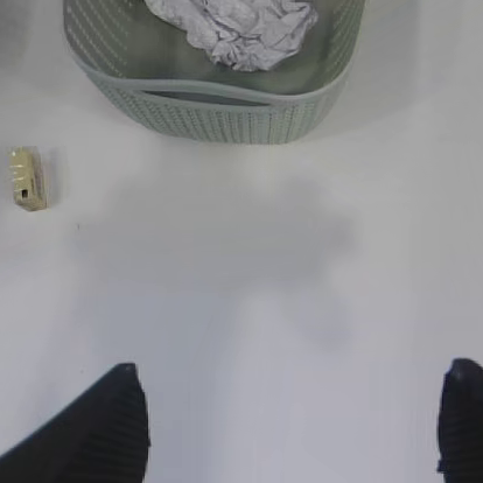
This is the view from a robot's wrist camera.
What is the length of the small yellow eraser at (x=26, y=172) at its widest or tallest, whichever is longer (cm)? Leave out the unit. 3.7
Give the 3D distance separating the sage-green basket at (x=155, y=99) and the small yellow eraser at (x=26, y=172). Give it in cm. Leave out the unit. 10.5
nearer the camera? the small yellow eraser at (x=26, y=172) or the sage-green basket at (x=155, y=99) sage-green basket
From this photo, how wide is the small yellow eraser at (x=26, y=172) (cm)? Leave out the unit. 1.7
